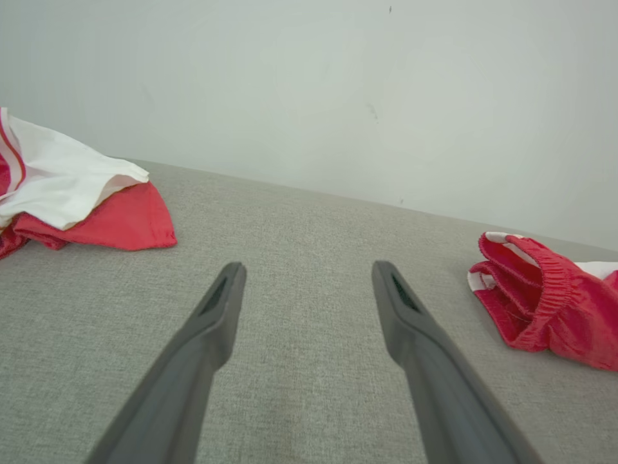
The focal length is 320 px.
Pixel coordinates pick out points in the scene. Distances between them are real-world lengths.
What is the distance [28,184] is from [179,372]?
0.245 meters

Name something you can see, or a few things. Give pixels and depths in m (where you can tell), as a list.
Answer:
- shorts [617,316]: 0.213 m
- jersey [18,187]

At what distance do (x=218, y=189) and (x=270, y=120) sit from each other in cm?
29.9

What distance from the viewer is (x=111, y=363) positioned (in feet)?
0.554

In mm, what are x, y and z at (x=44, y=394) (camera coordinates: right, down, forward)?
(-130, 80, 151)

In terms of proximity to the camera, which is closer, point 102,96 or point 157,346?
point 157,346

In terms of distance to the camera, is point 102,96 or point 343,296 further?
point 102,96

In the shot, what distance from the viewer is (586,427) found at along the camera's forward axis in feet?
0.661

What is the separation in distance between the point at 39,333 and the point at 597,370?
385mm

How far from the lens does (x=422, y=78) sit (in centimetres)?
58.0

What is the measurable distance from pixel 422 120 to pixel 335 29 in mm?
236

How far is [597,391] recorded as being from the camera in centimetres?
22.8

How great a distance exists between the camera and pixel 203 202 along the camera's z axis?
326 mm

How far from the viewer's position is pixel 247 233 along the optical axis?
290mm

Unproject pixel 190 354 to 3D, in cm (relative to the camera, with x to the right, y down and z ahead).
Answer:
(-2.5, 2.6, 6.8)

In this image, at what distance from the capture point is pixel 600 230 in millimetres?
789

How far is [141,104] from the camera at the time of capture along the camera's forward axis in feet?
1.910

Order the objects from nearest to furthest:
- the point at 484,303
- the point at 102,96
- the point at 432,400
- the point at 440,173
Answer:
the point at 432,400 < the point at 484,303 < the point at 102,96 < the point at 440,173
